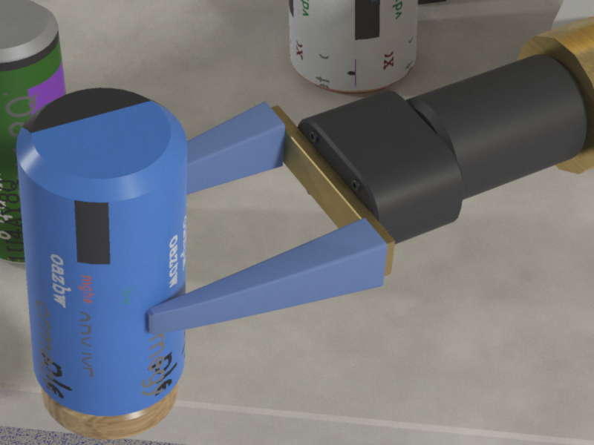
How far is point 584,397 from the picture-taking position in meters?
0.85

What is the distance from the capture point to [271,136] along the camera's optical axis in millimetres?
772

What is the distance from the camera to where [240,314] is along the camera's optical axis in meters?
0.71

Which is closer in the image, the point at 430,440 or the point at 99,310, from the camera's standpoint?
the point at 99,310

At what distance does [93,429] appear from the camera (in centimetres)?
74.6

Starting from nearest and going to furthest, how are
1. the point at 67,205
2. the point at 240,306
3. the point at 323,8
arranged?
the point at 67,205 → the point at 240,306 → the point at 323,8

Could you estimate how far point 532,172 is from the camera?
2.605ft

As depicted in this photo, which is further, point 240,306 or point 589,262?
point 589,262

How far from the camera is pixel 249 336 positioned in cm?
88.9

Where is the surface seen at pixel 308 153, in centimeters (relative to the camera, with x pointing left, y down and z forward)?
(-0.5, -2.9, 76.4)

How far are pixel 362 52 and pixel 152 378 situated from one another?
0.34 m

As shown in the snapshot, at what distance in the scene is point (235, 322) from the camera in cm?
89.6

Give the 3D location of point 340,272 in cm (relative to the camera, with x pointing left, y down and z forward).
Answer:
(-1.7, 2.0, 72.2)

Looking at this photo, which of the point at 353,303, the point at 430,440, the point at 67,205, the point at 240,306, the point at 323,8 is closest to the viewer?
the point at 67,205

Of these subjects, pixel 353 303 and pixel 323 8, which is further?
pixel 323 8

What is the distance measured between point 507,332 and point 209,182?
196 mm

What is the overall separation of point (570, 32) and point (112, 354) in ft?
0.83

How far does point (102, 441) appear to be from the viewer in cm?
168.1

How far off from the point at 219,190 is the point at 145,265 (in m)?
0.30

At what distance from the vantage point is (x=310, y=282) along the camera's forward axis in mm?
719

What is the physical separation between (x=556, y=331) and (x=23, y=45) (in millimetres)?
292

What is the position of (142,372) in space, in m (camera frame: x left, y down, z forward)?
(0.062, 0.060, 0.724)
